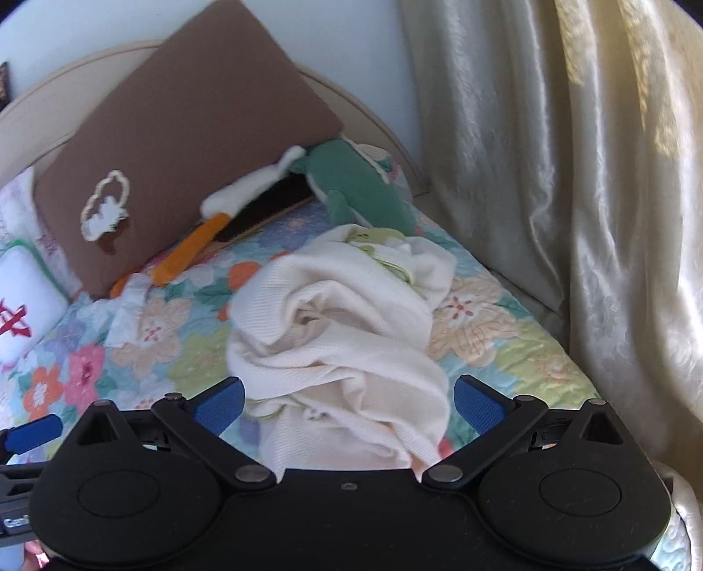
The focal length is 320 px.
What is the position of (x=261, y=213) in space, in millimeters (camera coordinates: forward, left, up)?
(577, 158, 169)

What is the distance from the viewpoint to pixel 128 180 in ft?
1.525

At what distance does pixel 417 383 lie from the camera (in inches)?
10.24

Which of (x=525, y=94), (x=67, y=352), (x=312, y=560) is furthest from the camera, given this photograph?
(x=67, y=352)

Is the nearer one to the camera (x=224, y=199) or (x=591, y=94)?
(x=591, y=94)

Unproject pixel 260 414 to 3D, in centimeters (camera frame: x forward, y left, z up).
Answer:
(30.5, 8.6, -10.8)

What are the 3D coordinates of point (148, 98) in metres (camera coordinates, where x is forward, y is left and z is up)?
(0.421, 0.358, 0.373)

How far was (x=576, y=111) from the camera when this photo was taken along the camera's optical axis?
30.1 centimetres

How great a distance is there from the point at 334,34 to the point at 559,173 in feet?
2.104

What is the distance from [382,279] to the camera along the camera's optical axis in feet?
0.962

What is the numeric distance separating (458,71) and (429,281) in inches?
20.09

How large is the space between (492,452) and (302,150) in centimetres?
57.9

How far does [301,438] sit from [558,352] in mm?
298

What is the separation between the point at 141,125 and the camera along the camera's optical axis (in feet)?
1.431

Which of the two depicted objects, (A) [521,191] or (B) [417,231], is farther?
(A) [521,191]

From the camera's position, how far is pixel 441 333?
368 millimetres

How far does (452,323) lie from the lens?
370mm

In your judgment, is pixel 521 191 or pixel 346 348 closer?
pixel 346 348

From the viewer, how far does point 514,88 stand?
45.3cm

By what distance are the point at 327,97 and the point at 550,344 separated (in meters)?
0.706

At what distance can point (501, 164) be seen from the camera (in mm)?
595

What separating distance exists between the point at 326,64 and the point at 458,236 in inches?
22.46

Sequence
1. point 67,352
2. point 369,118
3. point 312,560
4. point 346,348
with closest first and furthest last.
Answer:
point 312,560 → point 346,348 → point 67,352 → point 369,118
